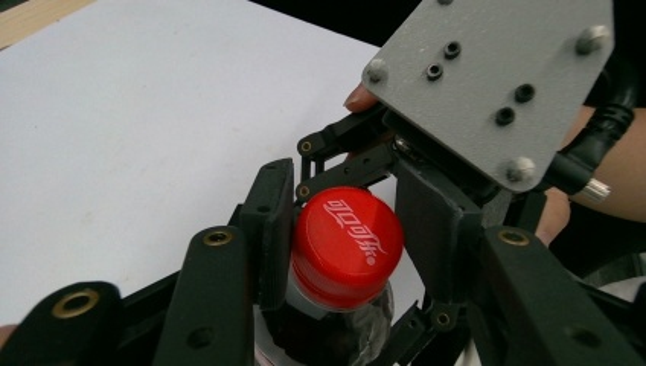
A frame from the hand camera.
Measuring distance in pixels from the image's bottom edge, which of the red cap at (348, 235) or the bottle at (326, 330) is farther?
the red cap
If rows were numbered upward starting from the bottom edge, which of the bottle at (326, 330) or the red cap at (348, 235) would be in a higher-numbered row?
the red cap
